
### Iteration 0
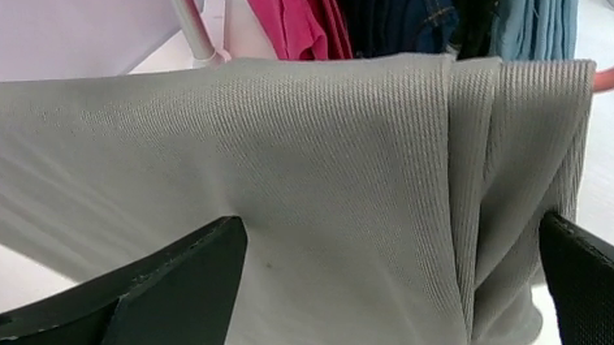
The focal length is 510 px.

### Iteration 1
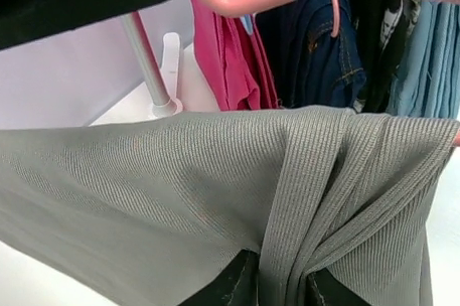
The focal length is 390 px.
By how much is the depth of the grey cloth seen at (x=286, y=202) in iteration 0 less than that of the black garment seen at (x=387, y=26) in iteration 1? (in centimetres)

24.1cm

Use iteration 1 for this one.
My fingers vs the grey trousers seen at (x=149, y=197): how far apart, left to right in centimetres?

left by 4.2cm

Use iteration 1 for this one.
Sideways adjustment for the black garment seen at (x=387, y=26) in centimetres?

right by 10.5cm

